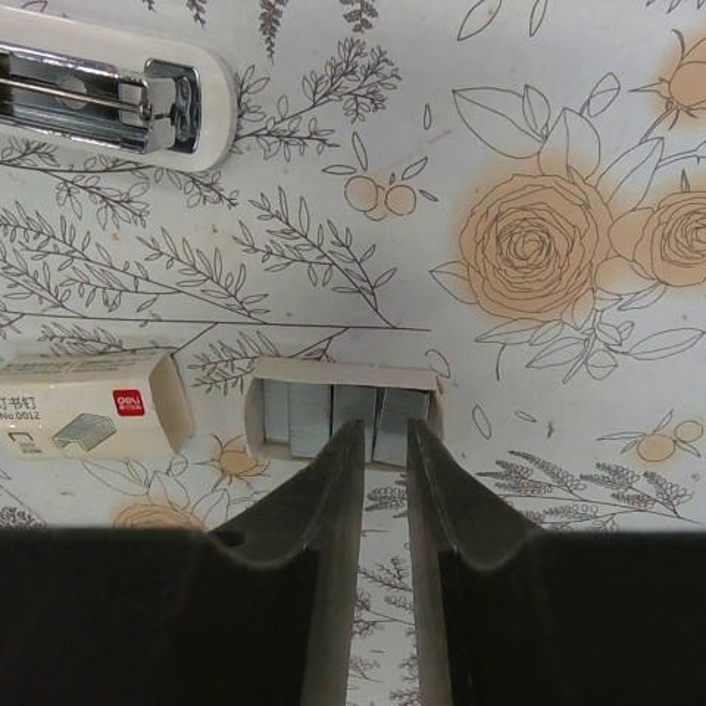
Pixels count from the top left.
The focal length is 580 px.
Whether the box at [116, 408] is to the gripper's right. no
How far in front of the tool tip does the box at [116, 408] sit along the gripper's pointing direction, ignoring sideways offset? 15 mm
